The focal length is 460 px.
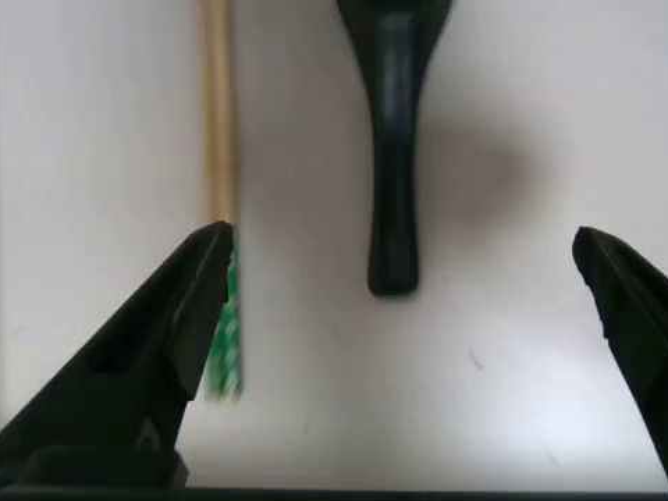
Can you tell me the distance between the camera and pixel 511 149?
18.7 cm

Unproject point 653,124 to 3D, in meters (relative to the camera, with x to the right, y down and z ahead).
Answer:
(0.130, -0.052, 0.175)

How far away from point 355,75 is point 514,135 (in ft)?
0.240

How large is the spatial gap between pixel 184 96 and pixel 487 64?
0.134 meters

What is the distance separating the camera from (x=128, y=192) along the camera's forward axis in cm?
21.6

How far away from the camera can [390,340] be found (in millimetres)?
200

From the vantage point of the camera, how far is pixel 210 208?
0.688 feet

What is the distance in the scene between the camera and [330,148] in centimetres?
20.2

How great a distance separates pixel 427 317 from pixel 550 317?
52 mm

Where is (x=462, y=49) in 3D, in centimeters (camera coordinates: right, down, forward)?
(5.5, -8.6, 18.9)

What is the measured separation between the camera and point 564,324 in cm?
18.7

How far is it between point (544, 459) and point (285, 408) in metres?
0.117

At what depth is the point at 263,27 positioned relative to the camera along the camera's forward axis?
0.204 meters

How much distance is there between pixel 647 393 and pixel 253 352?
0.160 metres

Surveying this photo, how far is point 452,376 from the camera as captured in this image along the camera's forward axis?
19.6cm

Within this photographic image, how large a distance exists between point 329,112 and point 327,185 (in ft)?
0.106

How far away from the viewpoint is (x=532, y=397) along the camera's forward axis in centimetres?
19.1

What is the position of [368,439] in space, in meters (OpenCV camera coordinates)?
(0.016, 0.085, 0.204)
